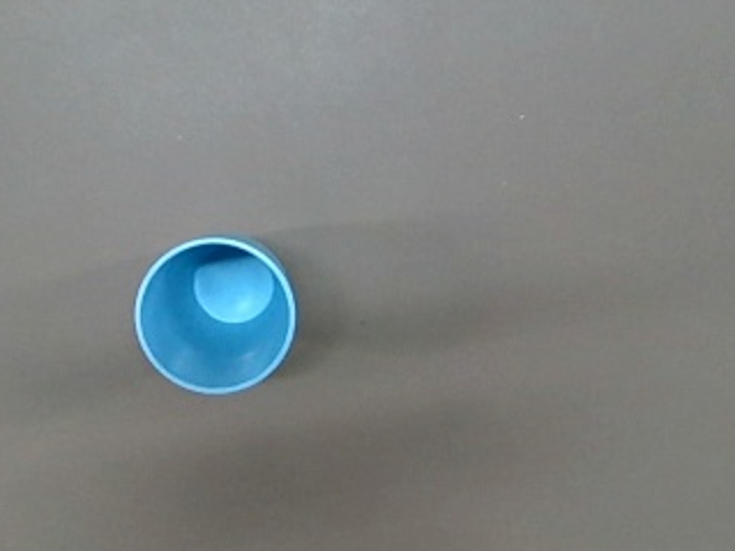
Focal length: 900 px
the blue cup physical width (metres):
0.09
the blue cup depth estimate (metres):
0.54
